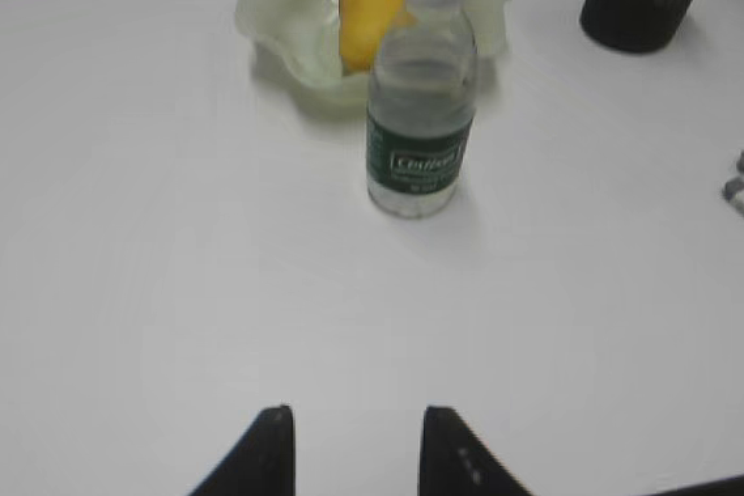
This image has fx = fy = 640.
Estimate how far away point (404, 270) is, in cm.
40.8
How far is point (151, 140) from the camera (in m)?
0.468
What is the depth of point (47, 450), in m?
0.343
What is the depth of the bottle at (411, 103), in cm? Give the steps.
Physical span ≈ 5.9 cm
Opposite edges: (369, 102), (474, 106)
Span in the image = √((474 − 369)² + (106 − 102)²) = 105 px
Distance = focal length × physical span ÷ span in the image = 640 × 5.9 ÷ 105 = 36.0 cm
